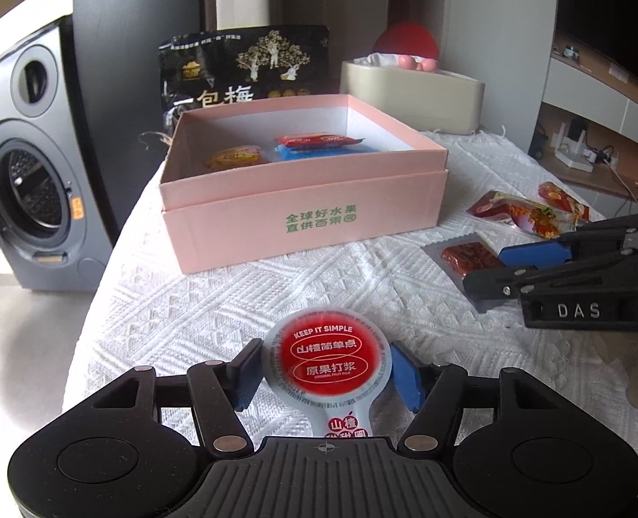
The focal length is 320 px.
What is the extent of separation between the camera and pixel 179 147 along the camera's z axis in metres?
0.256

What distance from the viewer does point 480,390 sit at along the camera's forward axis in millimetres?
81

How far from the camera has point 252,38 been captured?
0.352m

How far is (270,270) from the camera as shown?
211 millimetres

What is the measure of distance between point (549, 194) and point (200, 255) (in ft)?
1.169

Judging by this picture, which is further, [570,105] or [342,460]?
[570,105]

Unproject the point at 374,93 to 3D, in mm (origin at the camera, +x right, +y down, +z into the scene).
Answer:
(78, -238, 417)

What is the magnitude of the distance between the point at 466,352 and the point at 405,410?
2.14 inches

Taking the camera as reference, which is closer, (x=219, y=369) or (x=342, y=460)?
(x=342, y=460)

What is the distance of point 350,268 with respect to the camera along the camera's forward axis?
0.213m

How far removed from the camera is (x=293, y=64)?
0.389 metres

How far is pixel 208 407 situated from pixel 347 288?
137 mm

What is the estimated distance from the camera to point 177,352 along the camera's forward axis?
159 mm

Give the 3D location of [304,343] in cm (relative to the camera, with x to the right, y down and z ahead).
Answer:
(-0.6, 3.6, 13.5)

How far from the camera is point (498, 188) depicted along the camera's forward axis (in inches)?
12.70

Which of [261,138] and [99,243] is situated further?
[99,243]

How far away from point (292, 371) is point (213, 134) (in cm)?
29.4

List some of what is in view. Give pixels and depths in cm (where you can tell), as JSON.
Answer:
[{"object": "yellow packet", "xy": [232, 156], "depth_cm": 25.6}, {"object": "round hawthorn jelly cup", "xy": [331, 362], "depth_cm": 12.9}, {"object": "blue packet", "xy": [324, 153]}, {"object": "washing machine", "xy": [34, 159]}]
